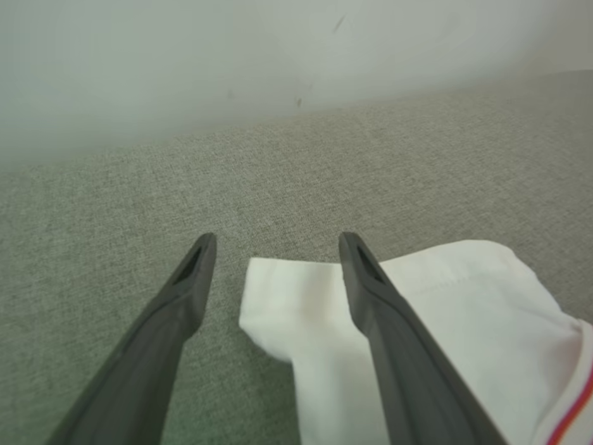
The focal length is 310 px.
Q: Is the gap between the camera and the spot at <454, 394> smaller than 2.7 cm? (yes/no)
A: no
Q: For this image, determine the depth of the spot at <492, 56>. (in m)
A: 0.477 m
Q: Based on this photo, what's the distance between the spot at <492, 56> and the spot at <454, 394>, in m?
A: 0.576 m
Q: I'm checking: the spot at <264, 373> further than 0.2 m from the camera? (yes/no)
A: no
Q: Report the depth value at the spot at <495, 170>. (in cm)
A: 21.6 cm
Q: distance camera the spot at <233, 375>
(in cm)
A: 10.2 cm
